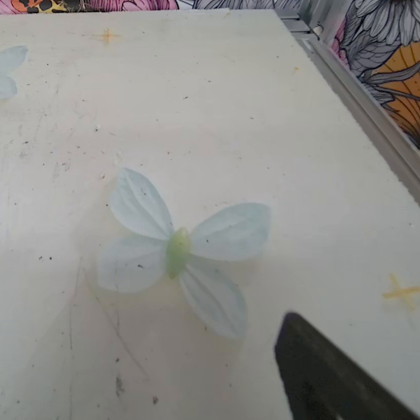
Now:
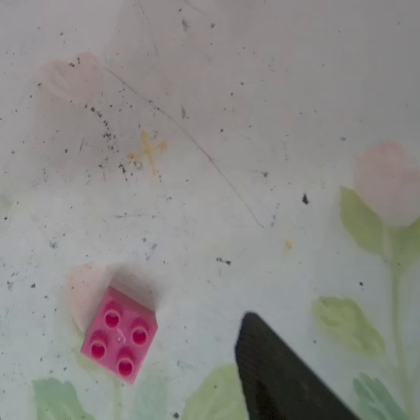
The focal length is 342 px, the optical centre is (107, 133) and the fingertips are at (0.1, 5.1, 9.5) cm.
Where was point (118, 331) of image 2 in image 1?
out of view
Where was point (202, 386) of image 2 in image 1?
out of view
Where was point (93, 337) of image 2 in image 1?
out of view
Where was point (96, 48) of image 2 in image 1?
out of view
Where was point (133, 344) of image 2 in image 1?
out of view
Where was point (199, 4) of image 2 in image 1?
[143, 361]
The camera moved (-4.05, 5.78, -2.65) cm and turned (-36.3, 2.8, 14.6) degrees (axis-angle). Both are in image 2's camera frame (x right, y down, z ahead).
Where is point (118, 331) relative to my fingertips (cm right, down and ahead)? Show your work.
Match in image 1: out of view, so can't triangulate
Depth ≈ 18.5 cm
Right of the camera ≈ 0.6 cm
Down from the camera ≈ 9.9 cm
From the fingertips = (right, down, depth) − fingertips = (0.6, 9.9, 18.5) − (0.1, 5.1, 9.5) = (0.5, 4.8, 9.0) cm
Between the fingers? no
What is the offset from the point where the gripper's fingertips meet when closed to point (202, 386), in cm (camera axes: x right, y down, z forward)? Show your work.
Match in image 1: out of view, so can't triangulate
Depth ≈ 19.5 cm
Right of the camera ≈ 5.4 cm
Down from the camera ≈ 13.4 cm
From the fingertips = (right, down, depth) − fingertips = (5.4, 13.4, 19.5) − (0.1, 5.1, 9.5) = (5.3, 8.3, 10.0) cm
Between the fingers? no
